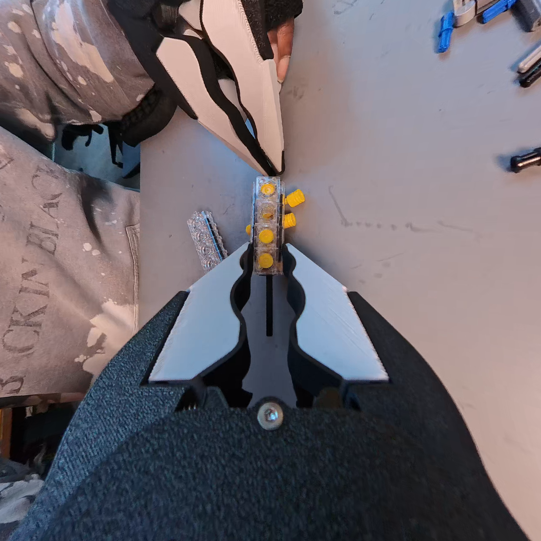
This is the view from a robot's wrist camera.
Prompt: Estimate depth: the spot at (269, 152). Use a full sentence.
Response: Measured from the camera, the spot at (269, 152) is 161 millimeters away.

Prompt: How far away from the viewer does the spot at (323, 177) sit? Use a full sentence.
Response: The spot at (323, 177) appears at a camera distance of 157 millimeters.

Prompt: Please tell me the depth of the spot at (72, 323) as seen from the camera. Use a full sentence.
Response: The spot at (72, 323) is at a depth of 279 millimeters.

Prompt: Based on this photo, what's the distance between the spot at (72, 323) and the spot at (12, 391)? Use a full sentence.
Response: Going straight from the spot at (72, 323) to the spot at (12, 391) covers 86 millimeters.

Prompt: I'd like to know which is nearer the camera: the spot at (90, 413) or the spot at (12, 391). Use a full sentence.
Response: In the depth comparison of the spot at (90, 413) and the spot at (12, 391), the closer one is the spot at (90, 413).

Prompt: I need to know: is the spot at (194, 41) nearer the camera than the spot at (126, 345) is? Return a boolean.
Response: false

